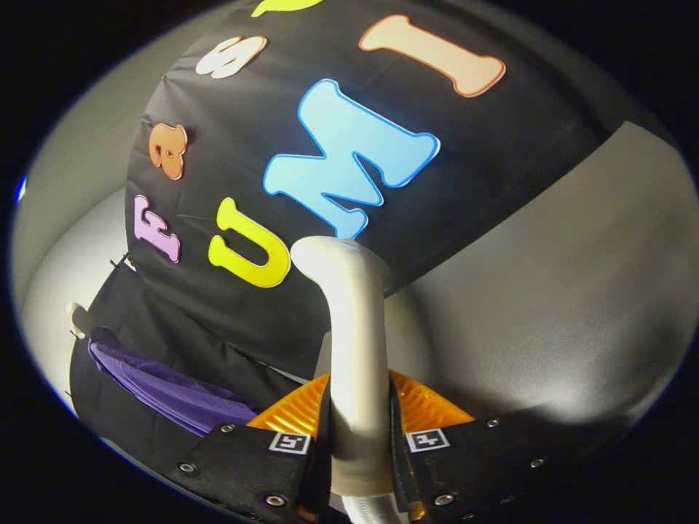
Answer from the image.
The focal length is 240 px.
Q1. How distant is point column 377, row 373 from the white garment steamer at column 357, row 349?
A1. 1.8 cm

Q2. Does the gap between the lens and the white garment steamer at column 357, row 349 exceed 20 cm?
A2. Nope

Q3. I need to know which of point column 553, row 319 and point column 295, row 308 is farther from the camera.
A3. Point column 295, row 308

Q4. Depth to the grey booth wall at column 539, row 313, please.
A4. 10.4 cm

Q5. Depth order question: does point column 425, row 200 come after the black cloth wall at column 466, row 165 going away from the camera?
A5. Yep

